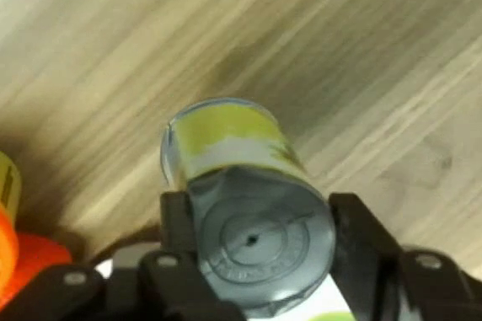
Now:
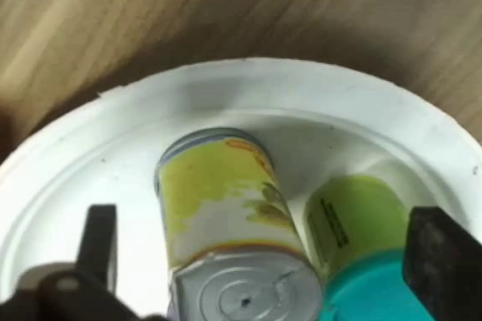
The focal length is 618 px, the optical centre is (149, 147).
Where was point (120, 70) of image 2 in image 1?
hidden
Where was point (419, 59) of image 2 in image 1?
[395, 234]
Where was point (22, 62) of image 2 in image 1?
[105, 204]
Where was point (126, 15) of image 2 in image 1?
hidden
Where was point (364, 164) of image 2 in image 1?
hidden
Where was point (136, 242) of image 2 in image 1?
out of view
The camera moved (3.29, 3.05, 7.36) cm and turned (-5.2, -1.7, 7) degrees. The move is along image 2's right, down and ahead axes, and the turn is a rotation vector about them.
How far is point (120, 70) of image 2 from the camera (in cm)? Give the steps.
Match in image 1: hidden, so can't triangulate
Depth ~ 20.9 cm
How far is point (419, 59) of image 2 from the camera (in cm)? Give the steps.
Match in image 1: (395, 234)
Lens distortion: small
With the camera's turn undone = (395, 234) rotated by (5.2, 1.7, -7) degrees = (420, 146)
Disparity in y = 146 - 59 = 87 px
Pixels from centre = 146 - 147 = -1 px
Depth = (focal length * move down - pixels from centre * move ahead) / disparity = (618 * 3.05 - (-1) * 7.36) / 87 = (1884.9 - (-7.36)) / 87 = 1892.26 / 87 = 21.8 cm
